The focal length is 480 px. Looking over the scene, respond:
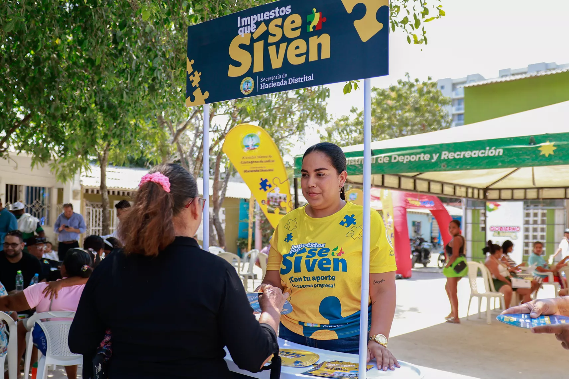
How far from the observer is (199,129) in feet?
41.6

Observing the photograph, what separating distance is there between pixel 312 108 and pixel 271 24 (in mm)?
9505

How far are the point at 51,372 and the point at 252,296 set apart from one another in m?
3.69

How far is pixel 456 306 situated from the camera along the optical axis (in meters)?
7.36

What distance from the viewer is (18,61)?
5.66 metres

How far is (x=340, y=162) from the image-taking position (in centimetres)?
214

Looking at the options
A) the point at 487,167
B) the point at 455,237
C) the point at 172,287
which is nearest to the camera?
the point at 172,287

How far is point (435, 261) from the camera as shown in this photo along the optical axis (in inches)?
860

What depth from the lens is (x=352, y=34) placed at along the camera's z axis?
73.6 inches

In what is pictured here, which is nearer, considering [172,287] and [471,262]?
[172,287]

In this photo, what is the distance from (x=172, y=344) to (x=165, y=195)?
16.7 inches

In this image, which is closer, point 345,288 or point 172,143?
point 345,288

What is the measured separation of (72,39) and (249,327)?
18.2ft

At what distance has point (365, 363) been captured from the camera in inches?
67.7

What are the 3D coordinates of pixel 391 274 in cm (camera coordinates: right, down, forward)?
(44, 35, 198)

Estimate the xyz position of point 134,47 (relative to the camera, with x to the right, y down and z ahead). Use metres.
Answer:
(-1.71, -1.62, 5.48)

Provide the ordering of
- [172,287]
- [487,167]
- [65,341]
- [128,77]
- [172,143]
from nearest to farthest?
1. [172,287]
2. [65,341]
3. [487,167]
4. [128,77]
5. [172,143]

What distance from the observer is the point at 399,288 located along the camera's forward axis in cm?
1158

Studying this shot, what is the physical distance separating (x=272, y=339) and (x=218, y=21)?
1.65m

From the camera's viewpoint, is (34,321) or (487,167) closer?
(34,321)

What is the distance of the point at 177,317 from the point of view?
132cm

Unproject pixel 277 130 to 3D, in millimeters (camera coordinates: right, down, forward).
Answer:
(-202, -1595, 12977)

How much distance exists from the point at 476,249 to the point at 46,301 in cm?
1271
